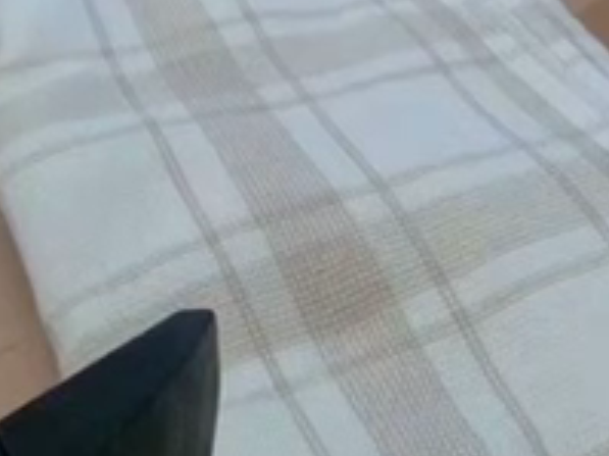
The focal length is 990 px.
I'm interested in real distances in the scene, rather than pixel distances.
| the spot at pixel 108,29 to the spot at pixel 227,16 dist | 0.033 meters |
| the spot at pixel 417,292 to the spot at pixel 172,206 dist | 0.060 meters |
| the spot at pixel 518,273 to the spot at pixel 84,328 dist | 0.095 meters |
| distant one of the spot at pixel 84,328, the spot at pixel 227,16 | The spot at pixel 227,16 |
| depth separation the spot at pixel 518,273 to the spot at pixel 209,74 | 0.045 meters |
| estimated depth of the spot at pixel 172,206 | 0.231 meters |
